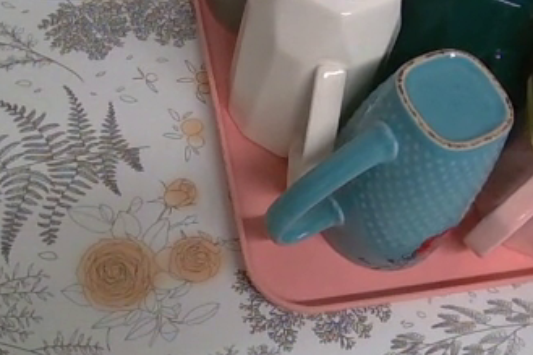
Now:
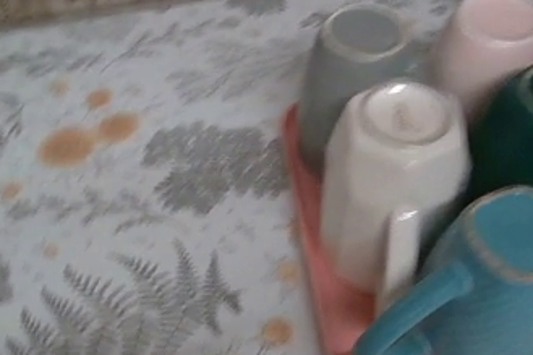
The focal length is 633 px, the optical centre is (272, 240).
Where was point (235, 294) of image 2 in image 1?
[135, 151]
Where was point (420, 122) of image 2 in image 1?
out of view
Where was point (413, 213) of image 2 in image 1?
[341, 70]
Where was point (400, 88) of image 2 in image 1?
out of view
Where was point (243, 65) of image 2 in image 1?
out of view
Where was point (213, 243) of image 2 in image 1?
[109, 93]
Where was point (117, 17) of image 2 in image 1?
out of view
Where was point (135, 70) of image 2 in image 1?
out of view
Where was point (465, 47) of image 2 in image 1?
out of view
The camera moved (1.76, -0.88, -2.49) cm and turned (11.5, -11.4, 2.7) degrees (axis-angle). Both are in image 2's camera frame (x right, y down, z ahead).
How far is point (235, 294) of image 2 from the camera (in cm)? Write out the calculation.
Same point in image 1: (135, 151)
Lens distortion: small
Without the rotation = (135, 151) rotated by (-11.5, 11.4, -2.7) degrees = (263, 283)
Disparity in x = 263 − 235 = 28 px
Pixels from centre = 263 − 272 = -9 px
Depth = (focal length × move right − pixels from centre × move ahead) / disparity = (633 × 1.76 − (-9) × (-2.49)) / 28 = (1114.08 − 22.41) / 28 = 1091.67 / 28 = 39.0 cm
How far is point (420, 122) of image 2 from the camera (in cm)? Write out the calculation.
Same point in image 1: out of view, so can't triangulate
Depth ≈ 31.9 cm
